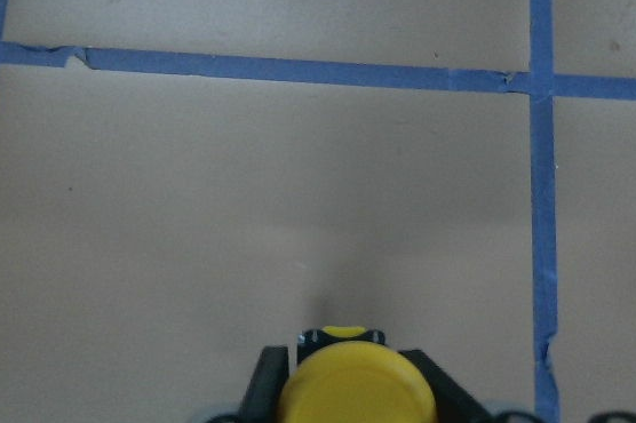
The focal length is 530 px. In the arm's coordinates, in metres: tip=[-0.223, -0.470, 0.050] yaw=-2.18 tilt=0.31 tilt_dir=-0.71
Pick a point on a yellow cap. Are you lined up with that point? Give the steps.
Yellow cap: pixel (356, 405)
Where the gripper would land: (343, 378)
Offset right in the image ≈ 0.001 m
Offset up in the image ≈ -0.003 m
Image right, in the arm's axes = (cos(yaw), sin(yaw)) = (cos(-2.18), sin(-2.18)) = (-0.572, -0.820)
Image up, in the arm's axes = (-sin(yaw), cos(yaw)) = (0.820, -0.572)
Move = offset right · image right + offset up · image up = 0.001 · (-0.572, -0.820) + (-0.003) · (0.820, -0.572) = (-0.003, 0.001) m
Target = tip + move = (-0.223, -0.470) + (-0.003, 0.001) = (-0.226, -0.469) m
Distance to move = √((-0.003)² + 0.001²) = 0.003 m
Lined up (within 0.02 m)? 0.003 < 0.02, so yes
